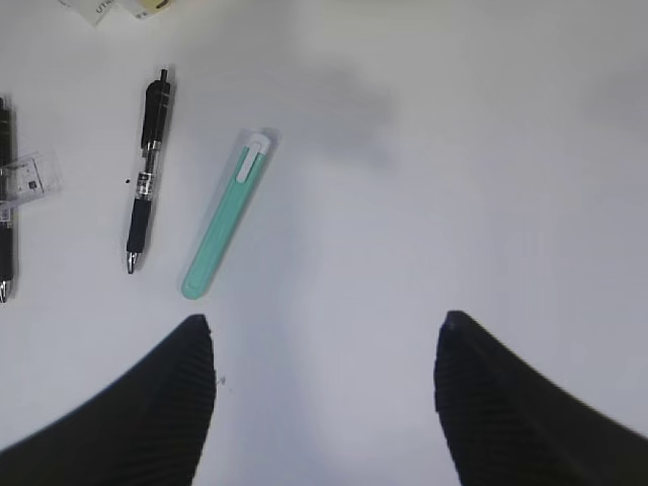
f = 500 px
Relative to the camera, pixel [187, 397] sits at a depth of 3.9 inches.
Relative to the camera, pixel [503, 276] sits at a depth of 13.8 inches.
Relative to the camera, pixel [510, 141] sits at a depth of 13.8 inches.
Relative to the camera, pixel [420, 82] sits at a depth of 13.9 inches.
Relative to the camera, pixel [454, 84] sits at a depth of 13.8 inches.
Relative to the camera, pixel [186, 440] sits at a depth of 3.9 inches.
